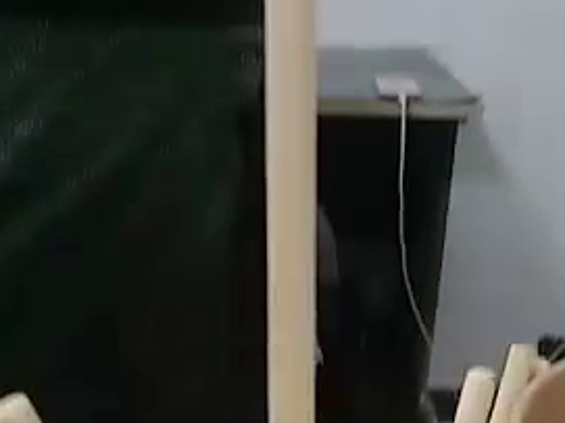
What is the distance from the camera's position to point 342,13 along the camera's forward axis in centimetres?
164.8

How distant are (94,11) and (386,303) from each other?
0.999 meters

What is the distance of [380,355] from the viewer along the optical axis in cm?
158.7

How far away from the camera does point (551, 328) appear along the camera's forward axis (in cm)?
166.5

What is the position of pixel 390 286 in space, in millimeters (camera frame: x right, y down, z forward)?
(178, 122, 1540)

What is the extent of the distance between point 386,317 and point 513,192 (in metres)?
0.317

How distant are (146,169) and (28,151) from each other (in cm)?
8.3

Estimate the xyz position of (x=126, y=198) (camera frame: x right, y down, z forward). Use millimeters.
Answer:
(-116, -9, 714)

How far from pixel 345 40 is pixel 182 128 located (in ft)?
3.265

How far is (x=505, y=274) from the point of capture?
1.671 meters

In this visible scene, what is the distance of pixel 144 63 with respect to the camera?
0.682 meters

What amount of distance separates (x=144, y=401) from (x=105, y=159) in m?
0.216

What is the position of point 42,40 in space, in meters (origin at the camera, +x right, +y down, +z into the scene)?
(-0.160, -0.113, 0.660)

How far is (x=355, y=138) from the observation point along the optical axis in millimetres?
1453

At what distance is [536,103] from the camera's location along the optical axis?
5.199 feet

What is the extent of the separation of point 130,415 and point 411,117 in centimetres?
78.8

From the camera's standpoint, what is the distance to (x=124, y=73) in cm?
68.1

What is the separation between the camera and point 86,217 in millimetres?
711
